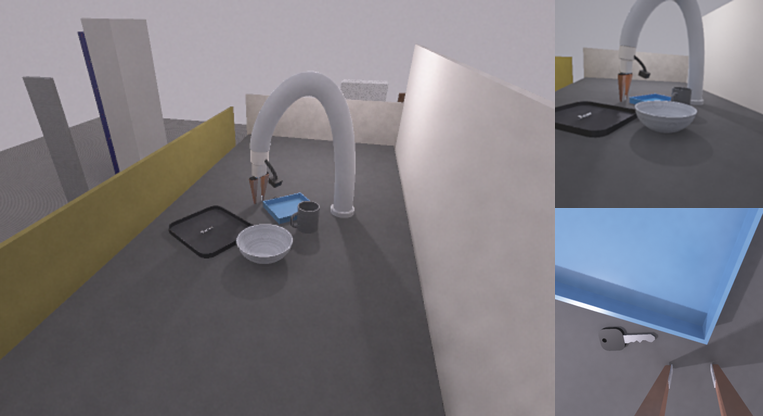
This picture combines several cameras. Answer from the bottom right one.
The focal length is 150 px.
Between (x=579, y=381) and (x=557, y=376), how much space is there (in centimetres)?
2.1

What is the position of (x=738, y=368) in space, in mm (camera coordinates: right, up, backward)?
(72, -52, -125)

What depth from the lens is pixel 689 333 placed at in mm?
100

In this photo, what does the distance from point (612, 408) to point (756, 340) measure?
0.161m

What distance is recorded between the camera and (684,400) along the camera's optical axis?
0.487 feet

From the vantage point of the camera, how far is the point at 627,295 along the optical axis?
0.120 meters

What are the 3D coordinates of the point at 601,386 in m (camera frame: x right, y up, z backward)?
(-0.055, -0.074, -0.162)

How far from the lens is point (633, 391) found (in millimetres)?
156

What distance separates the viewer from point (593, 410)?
0.575ft

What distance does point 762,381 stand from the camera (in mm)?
124

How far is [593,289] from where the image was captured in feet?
0.408

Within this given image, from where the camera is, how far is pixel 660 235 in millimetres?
101

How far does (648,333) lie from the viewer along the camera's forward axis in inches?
5.16

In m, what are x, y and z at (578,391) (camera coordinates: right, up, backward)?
(-0.079, -0.080, -0.169)
